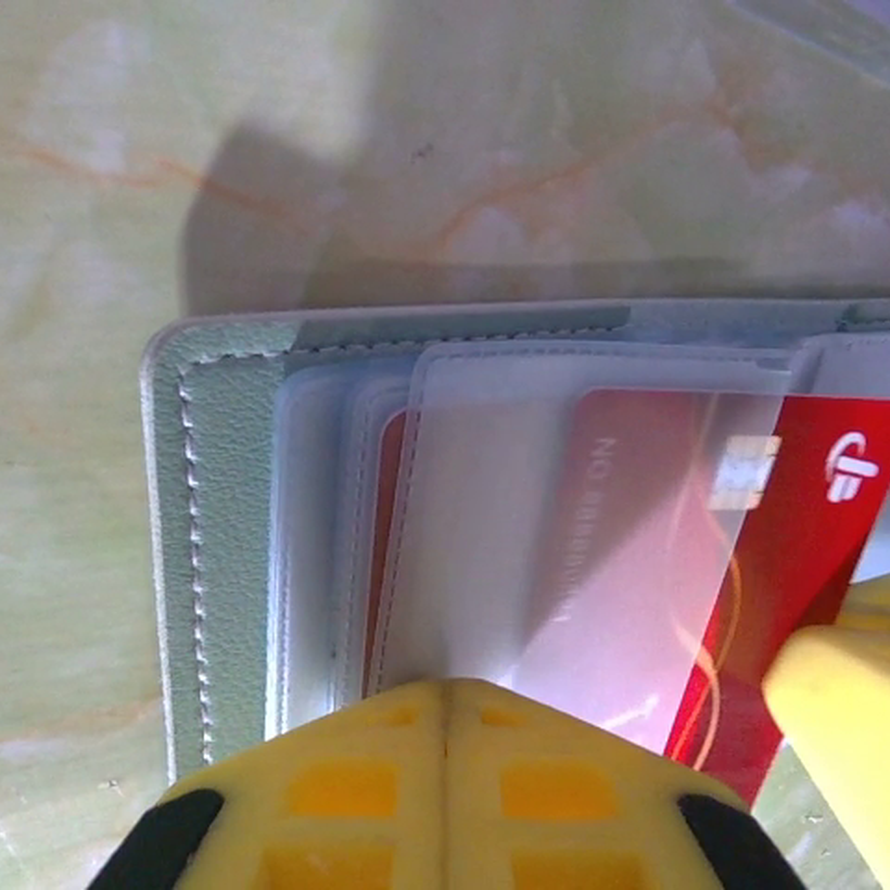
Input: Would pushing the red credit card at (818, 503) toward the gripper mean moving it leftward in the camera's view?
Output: yes
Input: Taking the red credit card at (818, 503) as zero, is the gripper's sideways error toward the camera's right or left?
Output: left
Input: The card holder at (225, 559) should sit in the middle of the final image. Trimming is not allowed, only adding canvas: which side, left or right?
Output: left
